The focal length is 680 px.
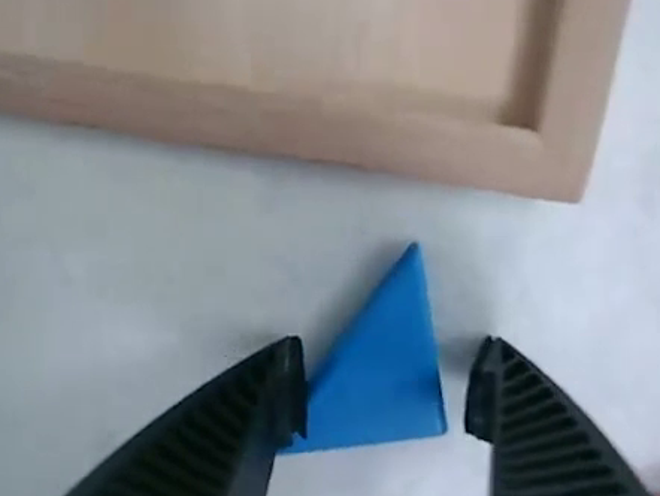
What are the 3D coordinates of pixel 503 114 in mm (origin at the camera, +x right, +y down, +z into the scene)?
(30, -23, 116)

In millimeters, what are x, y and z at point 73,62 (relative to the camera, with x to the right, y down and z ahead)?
(-45, -32, 118)

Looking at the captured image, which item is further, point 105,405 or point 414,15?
point 105,405

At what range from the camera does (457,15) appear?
113 mm

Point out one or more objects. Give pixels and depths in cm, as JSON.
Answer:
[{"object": "small blue triangle", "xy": [385, 336], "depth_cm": 12.3}]

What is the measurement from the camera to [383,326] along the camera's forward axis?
0.122m

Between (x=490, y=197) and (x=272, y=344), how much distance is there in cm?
4.7

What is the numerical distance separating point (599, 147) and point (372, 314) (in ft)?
0.159

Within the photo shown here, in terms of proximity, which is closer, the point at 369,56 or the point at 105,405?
the point at 369,56

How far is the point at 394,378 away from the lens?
0.125 m

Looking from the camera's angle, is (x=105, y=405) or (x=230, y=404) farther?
(x=105, y=405)

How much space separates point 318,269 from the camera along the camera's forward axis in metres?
0.126

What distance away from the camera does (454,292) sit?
0.126 m

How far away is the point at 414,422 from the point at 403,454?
0.013 metres

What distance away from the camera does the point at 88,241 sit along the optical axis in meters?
0.127

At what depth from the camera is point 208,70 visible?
11.7cm

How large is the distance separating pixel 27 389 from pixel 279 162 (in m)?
0.070

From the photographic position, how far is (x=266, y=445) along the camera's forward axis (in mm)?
111
